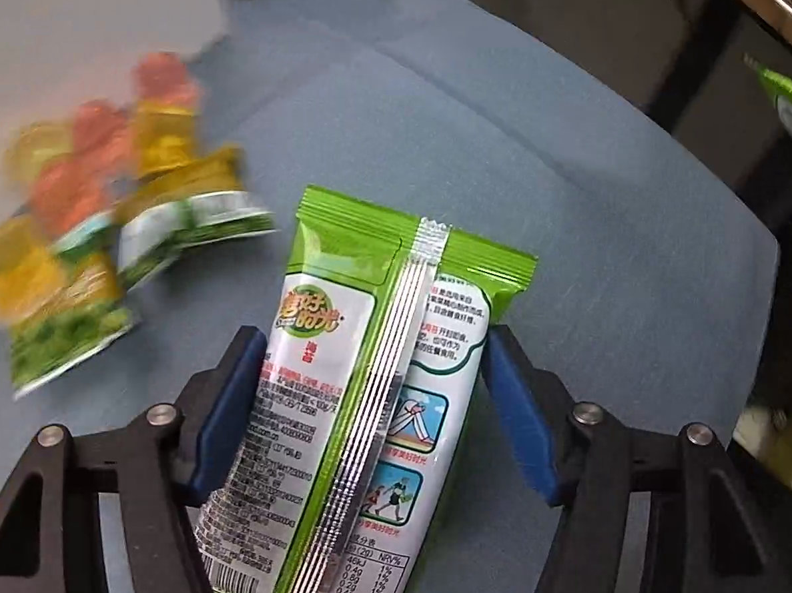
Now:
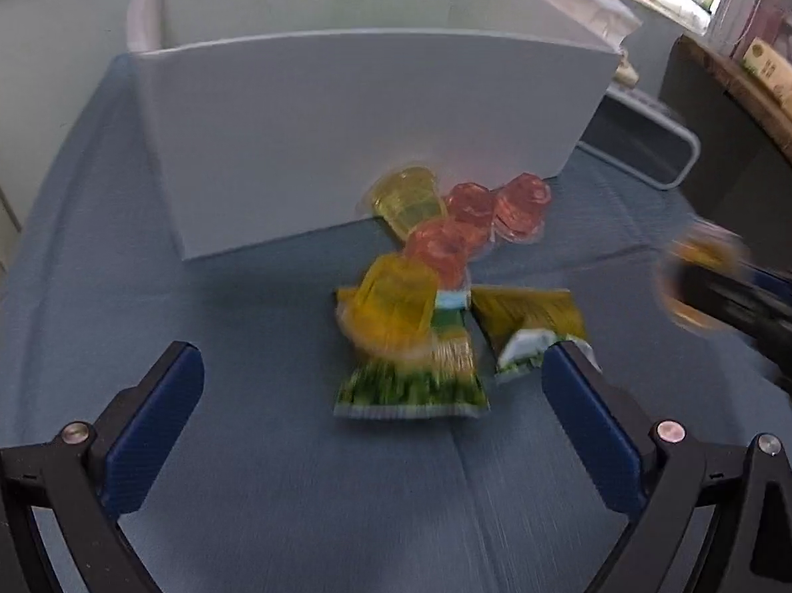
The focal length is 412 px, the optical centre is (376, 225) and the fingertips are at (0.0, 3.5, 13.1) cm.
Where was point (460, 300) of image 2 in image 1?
[92, 225]
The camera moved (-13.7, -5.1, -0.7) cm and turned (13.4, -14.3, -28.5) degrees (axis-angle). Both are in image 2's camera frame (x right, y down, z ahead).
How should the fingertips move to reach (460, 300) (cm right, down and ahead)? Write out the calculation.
Match in image 1: (92, 225)
Lens distortion: too large to triangulate
Depth by eye ~ 20.2 cm
Right of the camera = (x - centre x) * depth / focal length = (460 - 376) * 20.2 / 412 = 4.1 cm
Down from the camera = (y - centre y) * depth / focal length = (300 - 225) * 20.2 / 412 = 3.7 cm
Offset = (right, down, depth) - fingertips = (4.1, 3.7, 20.2) - (0.0, 3.5, 13.1) = (4.1, 0.2, 7.1) cm
Between the fingers? no
